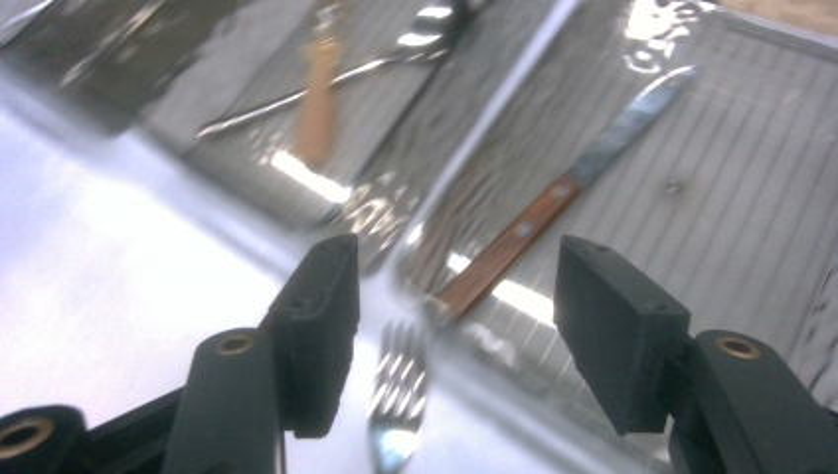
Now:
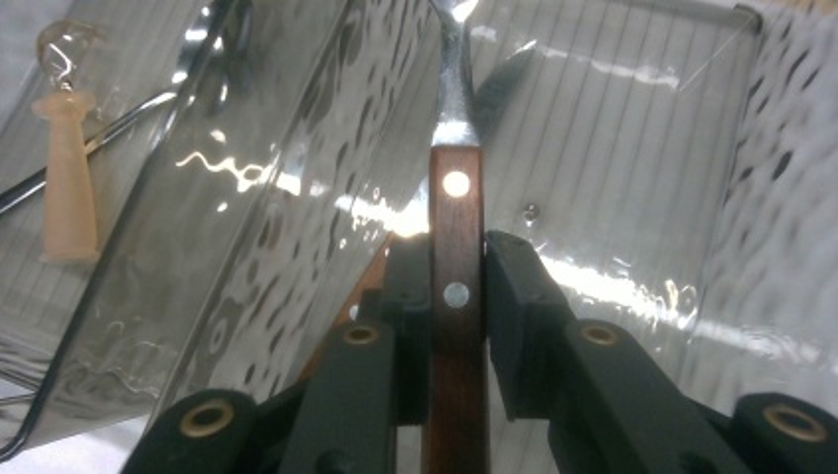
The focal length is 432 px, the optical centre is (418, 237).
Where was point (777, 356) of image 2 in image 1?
out of view
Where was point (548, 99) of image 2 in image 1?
[698, 108]
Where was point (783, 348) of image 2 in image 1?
out of view
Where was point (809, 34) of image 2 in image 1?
out of view
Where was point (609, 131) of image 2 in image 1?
[750, 139]
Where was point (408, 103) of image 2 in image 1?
[581, 92]
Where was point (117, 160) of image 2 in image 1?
[346, 95]
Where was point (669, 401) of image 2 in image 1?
on the gripper
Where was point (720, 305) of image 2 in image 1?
out of view
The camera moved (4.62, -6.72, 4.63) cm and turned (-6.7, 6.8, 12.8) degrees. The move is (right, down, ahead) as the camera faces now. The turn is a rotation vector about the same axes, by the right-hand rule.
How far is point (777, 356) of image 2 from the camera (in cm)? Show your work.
In image 1: out of view, so can't triangulate
Depth by eye ≈ 12.3 cm
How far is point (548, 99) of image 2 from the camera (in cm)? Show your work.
In image 1: (698, 108)
Lens distortion: small
Without the rotation = (698, 108) rotated by (6.7, -6.8, -12.8) degrees = (602, 8)
Disparity in y = 8 − 99 = -91 px
Pixels from centre = 8 − 237 = -229 px
Depth = (focal length × move down − pixels from centre × move ahead) / disparity = (432 × (-6.72) − (-229) × 4.63) / (-91) = (-2903.04 − (-1060.27)) / (-91) = -1842.77 / (-91) = 20.3 cm
